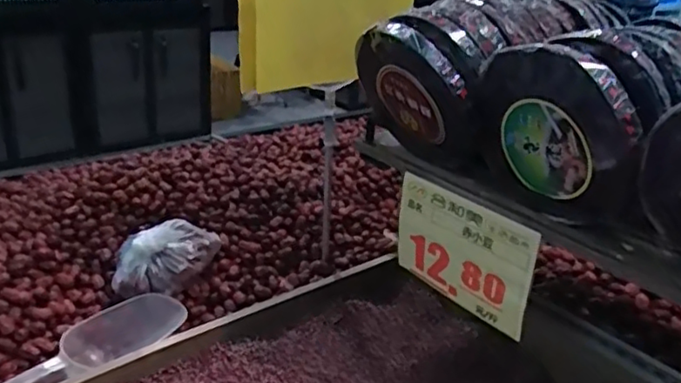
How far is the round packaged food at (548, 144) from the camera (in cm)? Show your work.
Edges: (558, 44), (558, 217)
Actual size ≈ 18.2 cm
Apparent size = 217 - 44 = 173 px
Focal length ≈ 630 px
Depth = focal length * actual size / apparent size = 630 * 18.2 / 173 = 66.3 cm
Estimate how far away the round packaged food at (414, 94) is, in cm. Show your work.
Edges: (358, 39), (473, 152)
Actual size ≈ 20.0 cm
Apparent size = sqrt((473 - 358)^2 + (152 - 39)^2) = 161 px
Depth = focal length * actual size / apparent size = 630 * 20.0 / 161 = 78.3 cm
